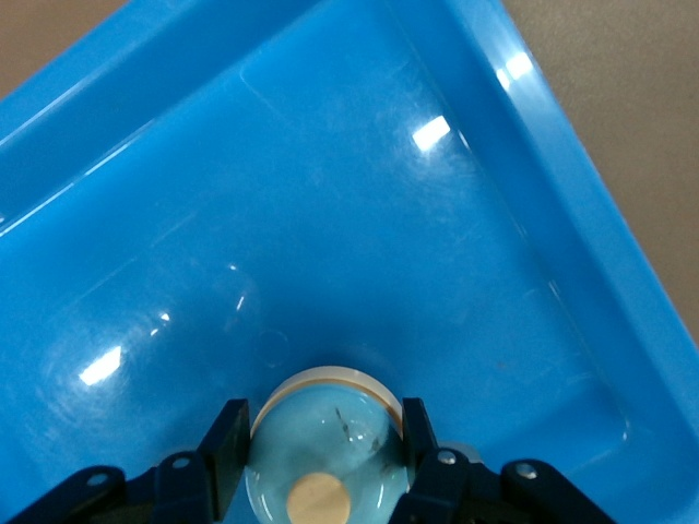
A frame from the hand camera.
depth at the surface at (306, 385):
0.151m
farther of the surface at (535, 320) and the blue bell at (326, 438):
The surface at (535, 320)
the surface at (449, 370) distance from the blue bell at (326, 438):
0.067m
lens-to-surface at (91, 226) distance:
0.186m
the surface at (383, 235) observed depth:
0.174m
